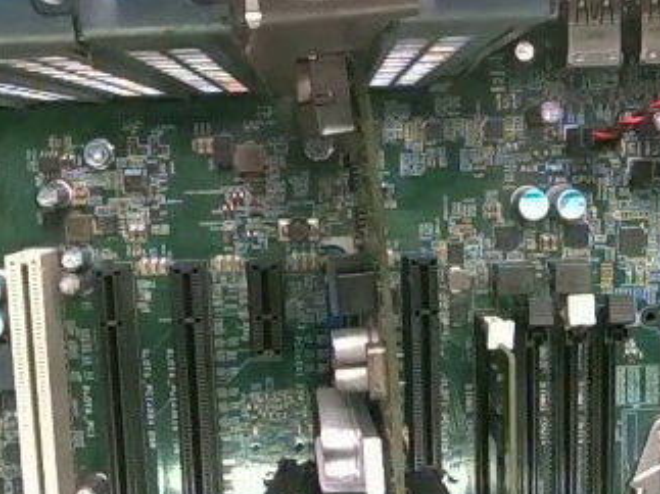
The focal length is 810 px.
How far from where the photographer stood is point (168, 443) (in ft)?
0.734

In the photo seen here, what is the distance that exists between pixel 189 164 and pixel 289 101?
0.104 ft

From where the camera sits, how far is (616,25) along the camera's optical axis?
7.69 inches

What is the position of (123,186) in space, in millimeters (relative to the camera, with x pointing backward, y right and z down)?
(-216, -56, -16)

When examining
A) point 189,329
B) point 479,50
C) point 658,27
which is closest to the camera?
point 479,50

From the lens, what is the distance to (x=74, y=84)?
162 mm

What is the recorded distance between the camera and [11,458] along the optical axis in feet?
0.736

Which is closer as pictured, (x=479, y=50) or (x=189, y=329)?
(x=479, y=50)

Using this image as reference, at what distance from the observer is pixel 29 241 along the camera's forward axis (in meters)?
0.218

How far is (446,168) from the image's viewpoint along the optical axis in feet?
0.708

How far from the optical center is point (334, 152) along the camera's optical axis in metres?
0.215

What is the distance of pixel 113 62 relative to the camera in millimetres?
130

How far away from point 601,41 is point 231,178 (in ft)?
0.328

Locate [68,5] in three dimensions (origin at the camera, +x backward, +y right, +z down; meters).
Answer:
(-0.105, -0.034, -0.032)

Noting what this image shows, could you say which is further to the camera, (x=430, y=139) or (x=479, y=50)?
(x=430, y=139)

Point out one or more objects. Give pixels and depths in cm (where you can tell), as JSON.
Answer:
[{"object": "green motherboard", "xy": [201, 209], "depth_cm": 21.7}, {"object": "gpu", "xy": [352, 454]}]

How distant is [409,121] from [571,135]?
0.043 meters
